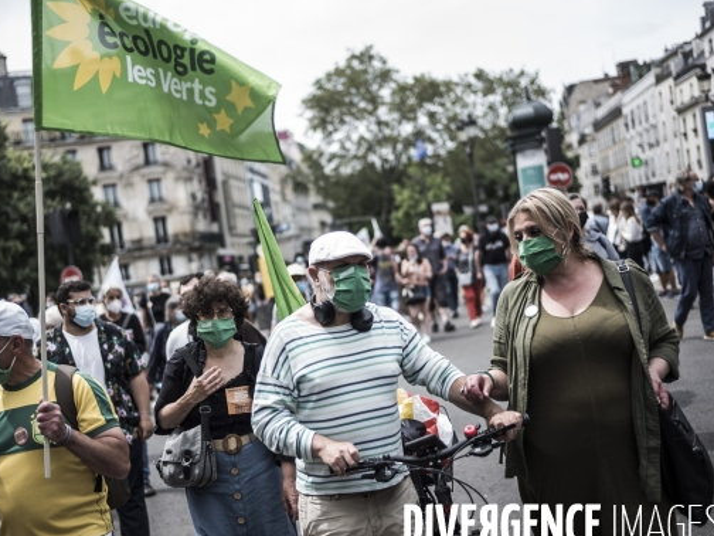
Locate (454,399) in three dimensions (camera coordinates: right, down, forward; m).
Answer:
(0.37, 0.50, 4.18)

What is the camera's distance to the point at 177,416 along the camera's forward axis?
528 cm

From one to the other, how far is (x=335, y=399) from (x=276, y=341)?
0.33 metres

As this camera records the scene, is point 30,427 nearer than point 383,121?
Yes

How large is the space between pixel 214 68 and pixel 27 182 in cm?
3653

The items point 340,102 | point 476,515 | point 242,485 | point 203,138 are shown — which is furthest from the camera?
point 340,102

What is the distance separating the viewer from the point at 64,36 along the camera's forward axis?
5.39m

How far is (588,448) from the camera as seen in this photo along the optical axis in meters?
4.06

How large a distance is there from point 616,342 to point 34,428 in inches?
91.9

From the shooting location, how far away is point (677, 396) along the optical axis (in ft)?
31.8

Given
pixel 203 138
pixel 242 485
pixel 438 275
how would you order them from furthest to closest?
pixel 438 275 → pixel 203 138 → pixel 242 485

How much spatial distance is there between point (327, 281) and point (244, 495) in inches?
59.4

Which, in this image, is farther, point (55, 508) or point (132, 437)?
point (132, 437)

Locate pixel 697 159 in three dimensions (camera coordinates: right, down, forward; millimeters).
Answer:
(21955, -6985, 70301)

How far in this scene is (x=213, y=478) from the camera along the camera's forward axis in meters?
5.18

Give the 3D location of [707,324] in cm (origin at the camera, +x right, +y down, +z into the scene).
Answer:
(393, 63, 1223)

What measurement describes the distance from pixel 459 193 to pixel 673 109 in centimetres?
2354

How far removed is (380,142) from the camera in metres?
62.5

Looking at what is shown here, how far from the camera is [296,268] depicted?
12697 millimetres

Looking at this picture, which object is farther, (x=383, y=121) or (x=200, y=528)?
(x=383, y=121)

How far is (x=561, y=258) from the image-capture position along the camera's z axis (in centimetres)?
418

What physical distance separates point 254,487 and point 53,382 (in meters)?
1.20

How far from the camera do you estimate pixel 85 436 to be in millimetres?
4368
